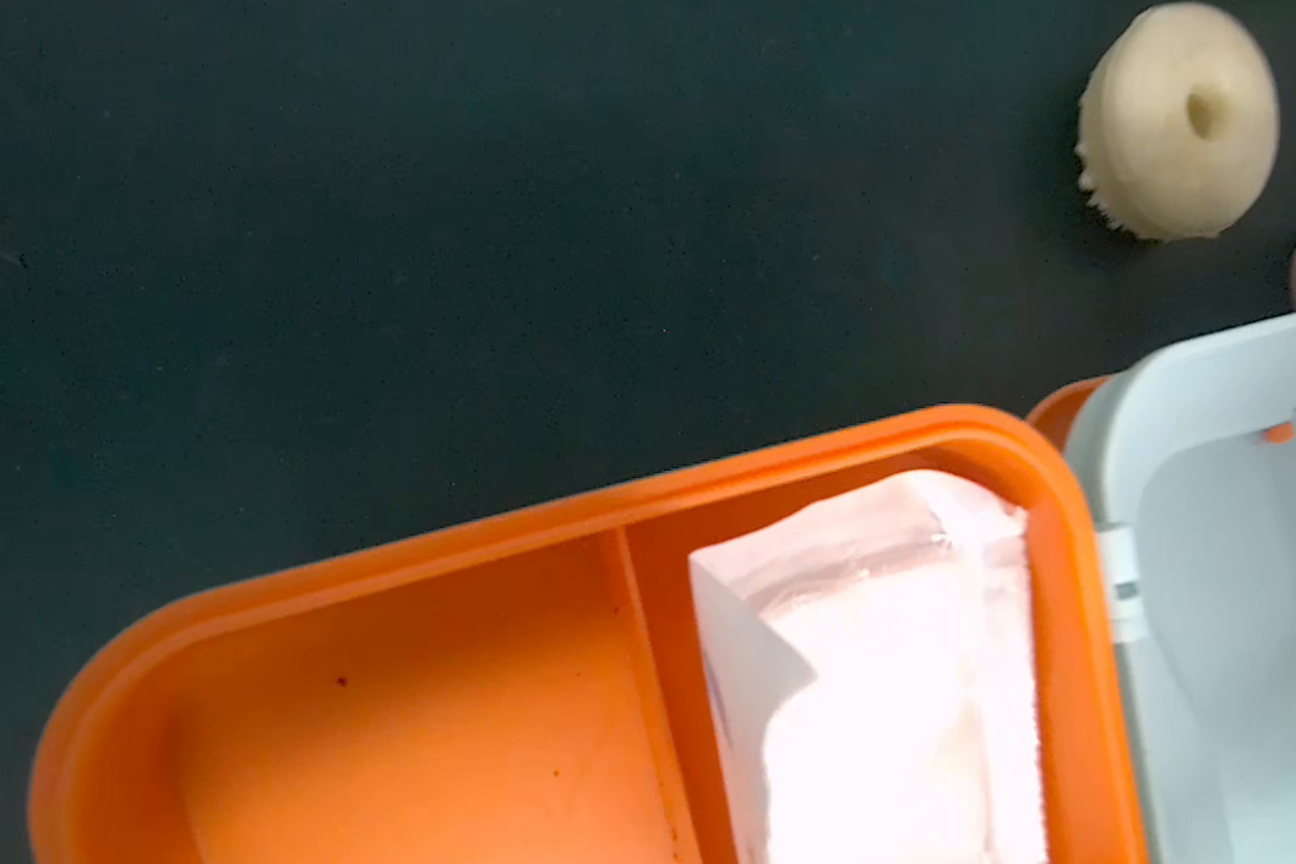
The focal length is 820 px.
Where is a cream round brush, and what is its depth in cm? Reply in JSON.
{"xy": [1176, 117], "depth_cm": 26.0}
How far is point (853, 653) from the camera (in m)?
0.134
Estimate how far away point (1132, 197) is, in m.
0.266
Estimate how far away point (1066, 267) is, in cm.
28.6
